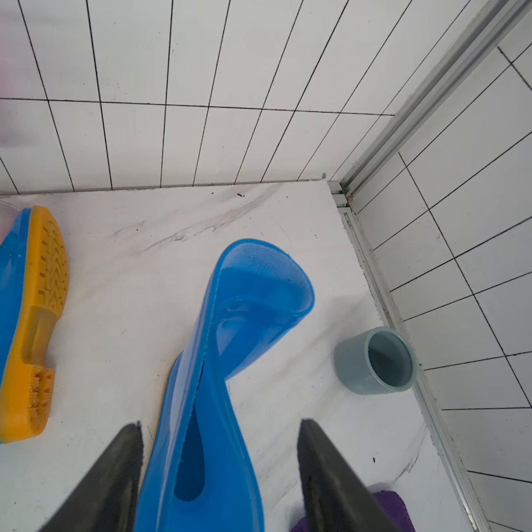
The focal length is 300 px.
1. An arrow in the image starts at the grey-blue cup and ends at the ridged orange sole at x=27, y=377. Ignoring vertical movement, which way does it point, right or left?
left
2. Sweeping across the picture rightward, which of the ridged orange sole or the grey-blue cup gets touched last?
the grey-blue cup
